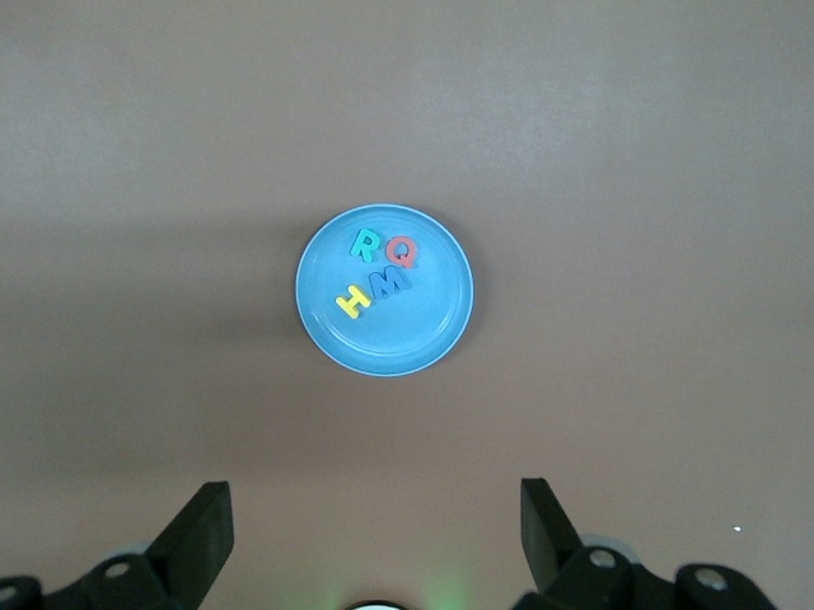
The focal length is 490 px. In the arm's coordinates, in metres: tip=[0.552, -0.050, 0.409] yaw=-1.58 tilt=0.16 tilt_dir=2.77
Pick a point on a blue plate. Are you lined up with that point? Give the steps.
Blue plate: at (411, 305)
Spot straight below the gripper: (416, 265)
Gap right in the image ≈ -0.007 m
Gap up in the image ≈ -0.046 m
Image right, in the arm's axes = (cos(yaw), sin(yaw)) = (cos(-1.58), sin(-1.58)) = (-0.009, -1.000)
Image up, in the arm's axes = (-sin(yaw), cos(yaw)) = (1.000, -0.009)
Move = gap right × image right + gap up × image up = -0.007 × (-0.009, -1.000) + (-0.046) × (1.000, -0.009) = (-0.046, 0.007) m
Target = tip + move = (0.552, -0.050) + (-0.046, 0.007) = (0.506, -0.043) m
Length of the move = √((-0.046)² + 0.007²) = 0.047 m
Lined up (within 0.02 m)? 0.047 ≥ 0.02, so no
